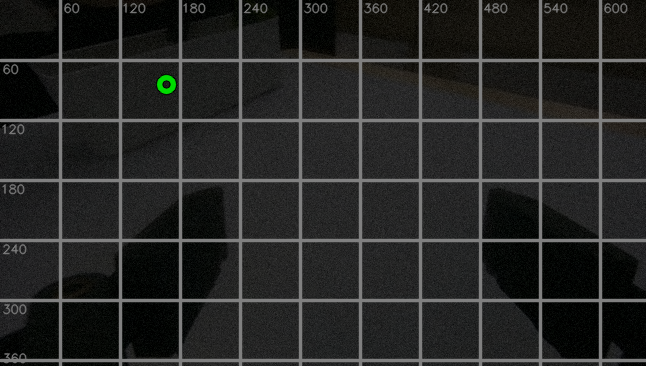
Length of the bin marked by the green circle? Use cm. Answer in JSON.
{"value_cm": 25.8}
